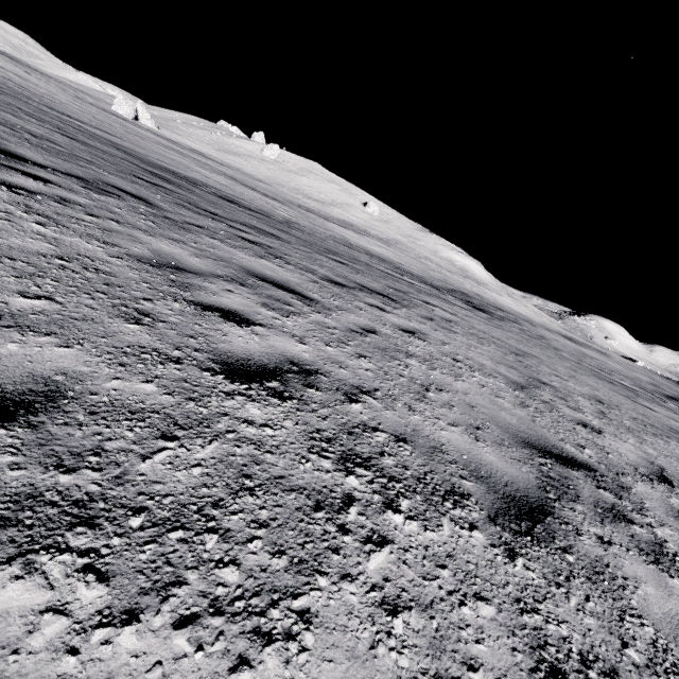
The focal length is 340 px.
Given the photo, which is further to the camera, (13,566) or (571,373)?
(571,373)

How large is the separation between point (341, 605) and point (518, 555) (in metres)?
1.27

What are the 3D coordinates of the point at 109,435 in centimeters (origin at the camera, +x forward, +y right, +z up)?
(152, -103, -43)

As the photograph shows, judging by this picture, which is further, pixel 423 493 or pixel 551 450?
pixel 551 450

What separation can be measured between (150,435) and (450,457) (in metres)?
2.12

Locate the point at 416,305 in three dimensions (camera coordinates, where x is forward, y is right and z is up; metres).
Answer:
(9.90, 2.24, 1.01)

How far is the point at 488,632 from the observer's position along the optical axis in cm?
145

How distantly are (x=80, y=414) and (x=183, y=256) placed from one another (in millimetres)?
3319

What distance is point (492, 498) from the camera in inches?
94.9

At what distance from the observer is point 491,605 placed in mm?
1586

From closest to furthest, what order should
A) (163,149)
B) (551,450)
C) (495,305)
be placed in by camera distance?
(551,450) < (163,149) < (495,305)

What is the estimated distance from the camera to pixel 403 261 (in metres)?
33.3

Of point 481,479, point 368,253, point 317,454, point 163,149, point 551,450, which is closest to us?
point 317,454

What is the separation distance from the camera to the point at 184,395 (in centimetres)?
199

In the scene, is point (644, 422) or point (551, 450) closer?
point (551, 450)

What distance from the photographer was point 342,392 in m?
2.89

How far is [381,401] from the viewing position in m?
3.05

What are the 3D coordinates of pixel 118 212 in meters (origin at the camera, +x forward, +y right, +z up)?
(4.99, -3.25, 1.86)

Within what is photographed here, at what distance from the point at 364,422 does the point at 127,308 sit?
6.63ft

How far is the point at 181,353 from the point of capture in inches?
93.3

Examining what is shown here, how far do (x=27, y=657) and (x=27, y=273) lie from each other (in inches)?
99.1

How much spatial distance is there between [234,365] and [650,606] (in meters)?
3.08

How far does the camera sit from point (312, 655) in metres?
1.11
